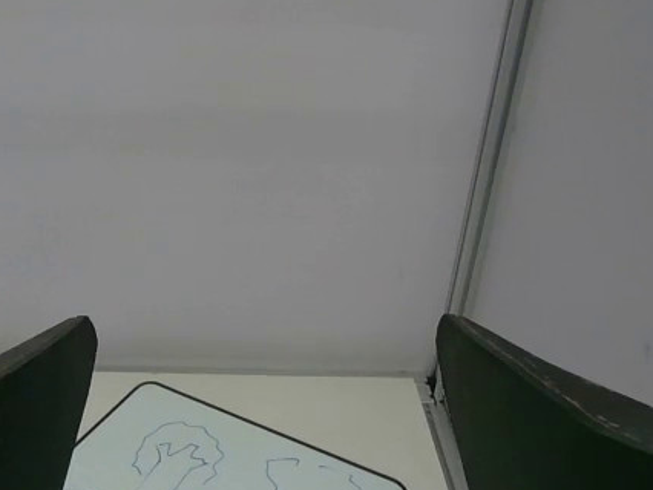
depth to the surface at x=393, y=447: 0.82 metres.
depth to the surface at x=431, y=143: 0.79 metres.
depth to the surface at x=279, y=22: 0.71 metres.
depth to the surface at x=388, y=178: 0.80 metres.
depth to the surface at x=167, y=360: 0.91 metres.
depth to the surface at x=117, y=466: 0.74 metres.
